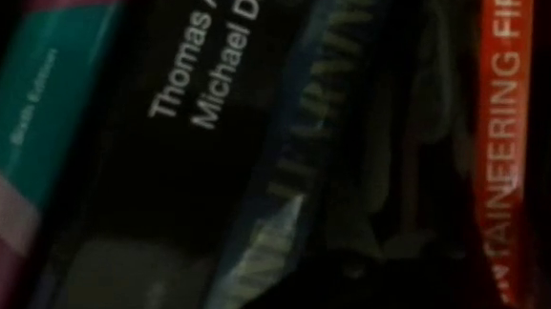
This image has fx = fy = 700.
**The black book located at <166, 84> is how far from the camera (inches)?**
It's about 6.5 inches away.

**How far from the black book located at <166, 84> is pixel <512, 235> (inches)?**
Best guess: 3.3 inches.

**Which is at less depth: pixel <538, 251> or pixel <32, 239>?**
Looks like pixel <538, 251>.

